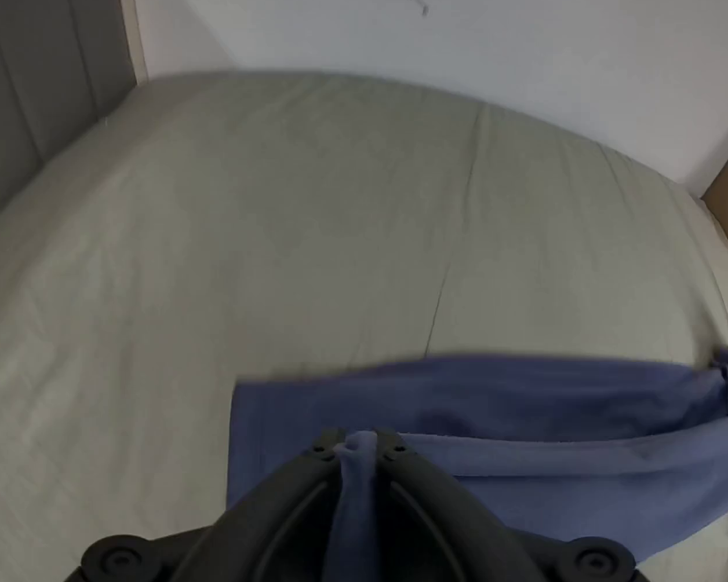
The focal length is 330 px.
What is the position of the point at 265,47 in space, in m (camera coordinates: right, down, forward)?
(-0.191, -0.480, 0.513)

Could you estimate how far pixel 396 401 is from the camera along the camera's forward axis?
185mm

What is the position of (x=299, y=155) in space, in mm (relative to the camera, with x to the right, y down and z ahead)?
(-71, -151, 342)

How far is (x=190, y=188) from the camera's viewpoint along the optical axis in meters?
0.294

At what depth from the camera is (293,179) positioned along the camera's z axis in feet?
1.032

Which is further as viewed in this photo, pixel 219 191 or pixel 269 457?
pixel 219 191

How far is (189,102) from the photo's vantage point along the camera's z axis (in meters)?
0.424

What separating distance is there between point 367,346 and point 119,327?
0.598 feet

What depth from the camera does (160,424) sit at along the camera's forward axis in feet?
0.541

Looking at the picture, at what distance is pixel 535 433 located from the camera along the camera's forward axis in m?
0.177

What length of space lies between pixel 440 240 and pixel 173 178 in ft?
0.924

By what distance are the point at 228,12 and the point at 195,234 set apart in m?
0.538

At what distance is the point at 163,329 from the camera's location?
0.202 meters

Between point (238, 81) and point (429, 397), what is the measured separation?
587 mm

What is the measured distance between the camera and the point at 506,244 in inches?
11.63

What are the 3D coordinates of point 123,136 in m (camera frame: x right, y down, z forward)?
(-0.347, -0.224, 0.358)

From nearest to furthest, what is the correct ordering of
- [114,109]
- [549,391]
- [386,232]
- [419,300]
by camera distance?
[549,391] → [419,300] → [386,232] → [114,109]

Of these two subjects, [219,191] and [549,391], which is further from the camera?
[219,191]

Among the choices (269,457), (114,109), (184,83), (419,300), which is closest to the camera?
(269,457)

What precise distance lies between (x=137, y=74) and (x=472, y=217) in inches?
29.23

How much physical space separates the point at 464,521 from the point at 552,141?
0.613 meters

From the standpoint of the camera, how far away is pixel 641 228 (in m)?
0.372

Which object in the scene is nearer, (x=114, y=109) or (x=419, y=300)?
(x=419, y=300)
